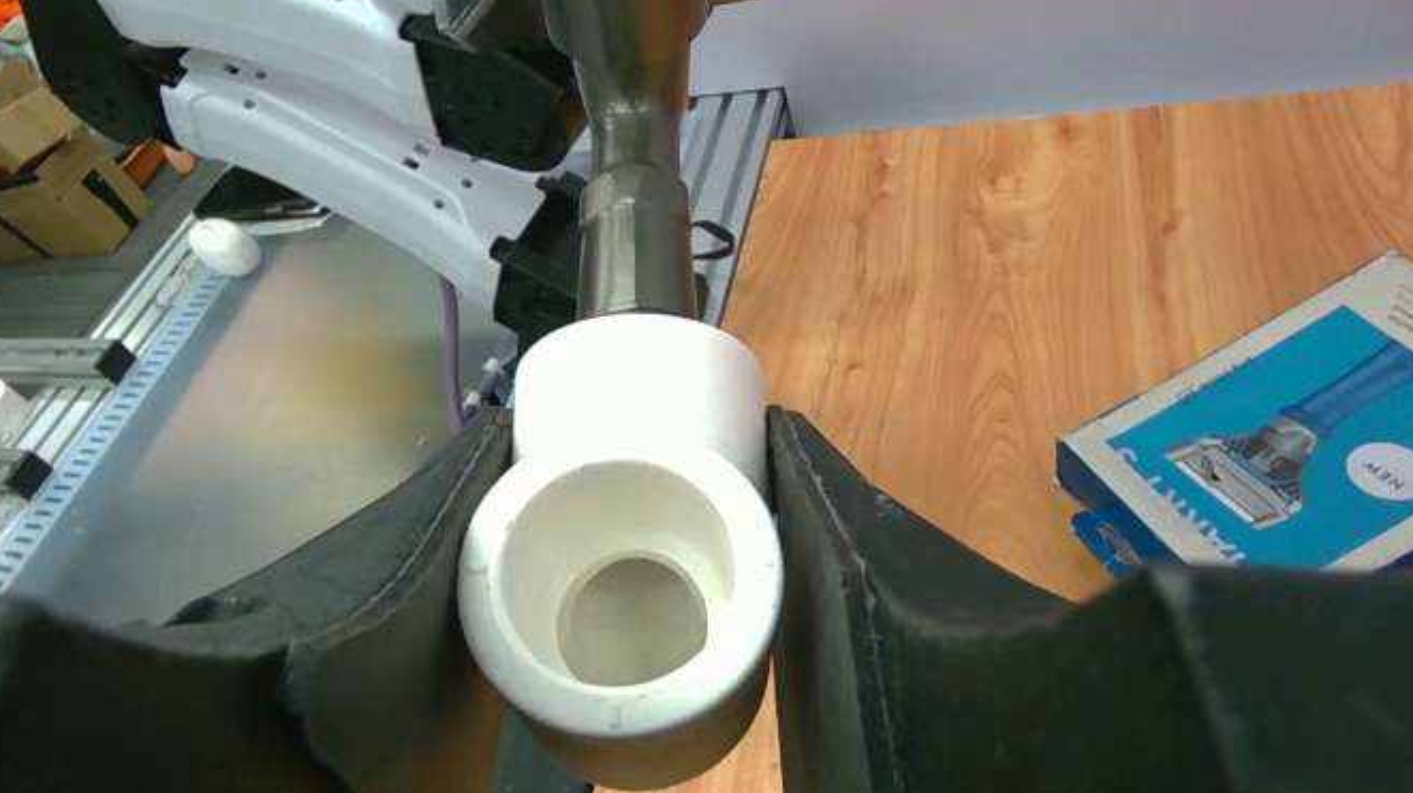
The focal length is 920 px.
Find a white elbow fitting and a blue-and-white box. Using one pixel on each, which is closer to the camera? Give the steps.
White elbow fitting: at (623, 569), depth ≈ 11.6 cm
Blue-and-white box: at (1347, 443), depth ≈ 38.2 cm
Comparison: 11.6 < 38.2
Closer: white elbow fitting
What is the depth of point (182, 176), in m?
2.887
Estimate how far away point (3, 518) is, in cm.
68.0
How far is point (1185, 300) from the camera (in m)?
0.487
